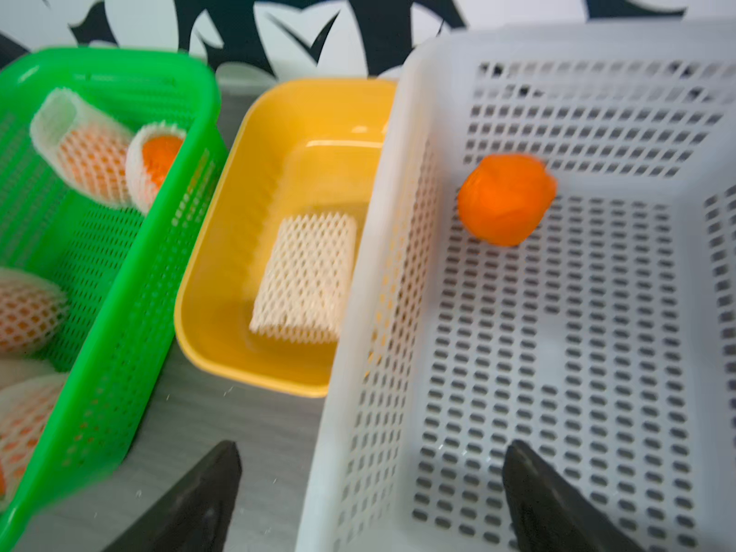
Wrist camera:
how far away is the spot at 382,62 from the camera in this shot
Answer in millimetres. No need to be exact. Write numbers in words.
Three hundred fifty millimetres
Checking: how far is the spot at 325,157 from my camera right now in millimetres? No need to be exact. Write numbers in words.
Three hundred thirty-six millimetres
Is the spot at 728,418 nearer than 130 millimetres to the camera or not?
Nope
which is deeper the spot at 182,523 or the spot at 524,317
The spot at 524,317
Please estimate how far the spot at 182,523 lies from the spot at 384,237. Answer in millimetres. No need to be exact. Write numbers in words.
One hundred forty millimetres
